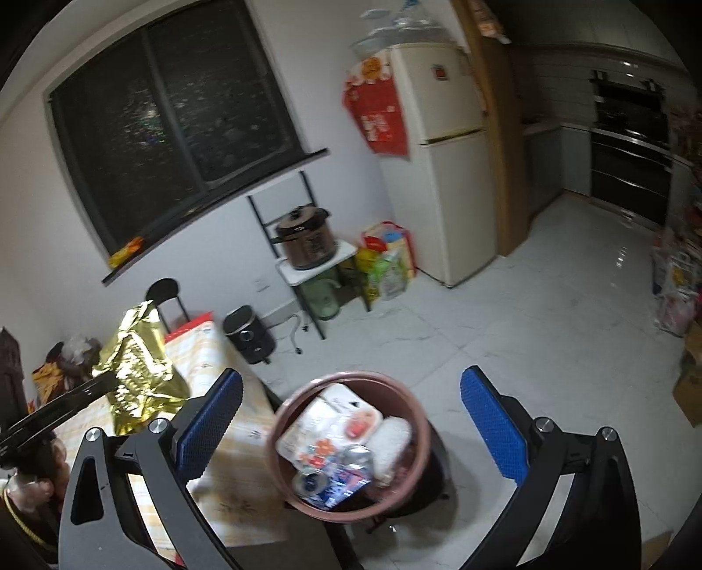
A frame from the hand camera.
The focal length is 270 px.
**Of pixel (237, 151) and pixel (473, 470), which lies nearer to the camera?
1: pixel (473, 470)
2: pixel (237, 151)**
1

**Depth estimate for pixel (378, 219), please.
1: 3.8 feet
2: 9.3 feet
3: 14.4 feet
4: 6.0 feet**
4

**Let me check the distance from pixel (473, 470) to pixel (240, 237).
1: 1.3 feet
2: 5.3 feet
3: 0.7 feet
4: 2.7 feet**
2

**Checking: how far is pixel (186, 234) from my camera right now?
1: 4.2 feet
2: 8.3 feet**
1

**Estimate the camera's range to pixel (334, 152).
1: 4.9 feet
2: 3.3 feet**
1

**Work out how far pixel (240, 237) is from the camera's viewpoint.
1: 3.0 feet
2: 4.8 feet**
2

**How far from the camera would you say pixel (246, 459) is?
1: 0.8 feet
2: 1.2 feet
3: 1.9 feet
4: 3.1 feet**
2

